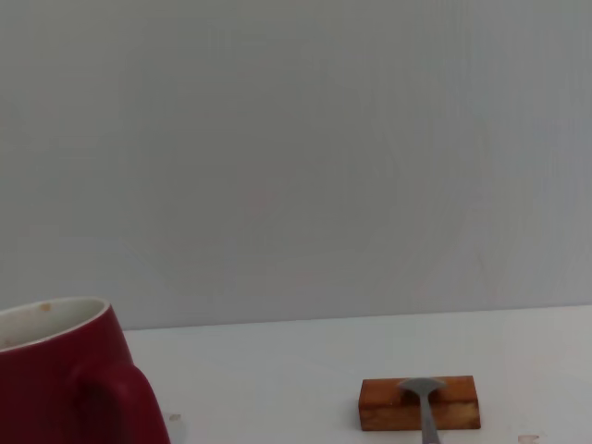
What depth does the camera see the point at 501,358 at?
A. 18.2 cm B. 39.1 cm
B.
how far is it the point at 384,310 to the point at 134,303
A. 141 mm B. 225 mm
B.
